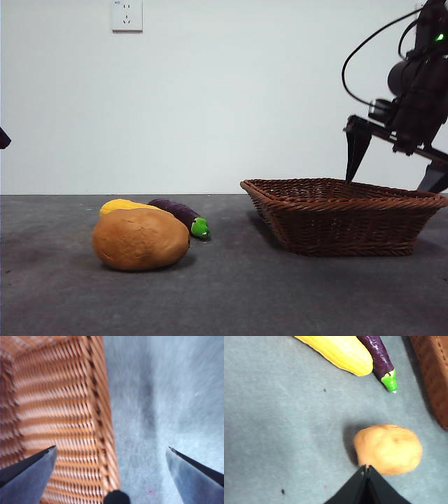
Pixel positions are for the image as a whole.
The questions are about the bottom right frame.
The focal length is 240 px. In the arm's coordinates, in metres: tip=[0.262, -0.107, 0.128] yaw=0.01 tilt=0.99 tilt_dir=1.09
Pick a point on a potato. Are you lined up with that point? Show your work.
Potato: at (388, 449)
Spot straight below the gripper: (291, 502)
Error right in the picture ≈ 0.076 m
Error up in the picture ≈ 0.052 m
Picture right, in the arm's axes = (cos(yaw), sin(yaw)) = (cos(0.01), sin(0.01)) = (1.000, 0.010)
Picture up, in the arm's axes = (-sin(yaw), cos(yaw)) = (-0.010, 1.000)
Move = error right · picture right + error up · picture up = 0.076 · (1.000, 0.010) + 0.052 · (-0.010, 1.000) = (0.075, 0.053) m
Target = tip + move = (0.262, -0.107) + (0.075, 0.053) = (0.337, -0.054) m
Distance to move = √(0.075² + 0.053²) = 0.092 m
Lined up (within 0.02 m)? 0.092 ≥ 0.02, so no
